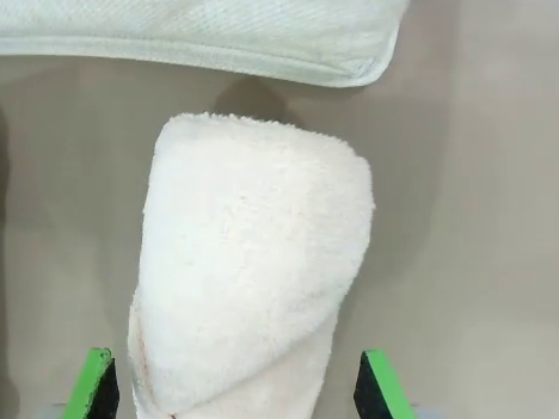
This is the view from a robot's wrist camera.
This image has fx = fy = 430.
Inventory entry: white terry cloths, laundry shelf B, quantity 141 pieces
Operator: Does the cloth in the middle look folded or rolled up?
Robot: Yes, it does
Operator: Tell me the distance from the camera to the surface at (167, 338). Round it. Write numbers in words.
Robot: twelve centimetres
Operator: Find the distance between the spot at (250, 306) and the camera. Round it. Write numbers in words.
Robot: eleven centimetres
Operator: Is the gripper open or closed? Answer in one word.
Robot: Open
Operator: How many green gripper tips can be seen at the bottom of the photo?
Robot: Two green tips
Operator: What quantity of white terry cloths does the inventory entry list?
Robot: The entry lists 141 pieces.
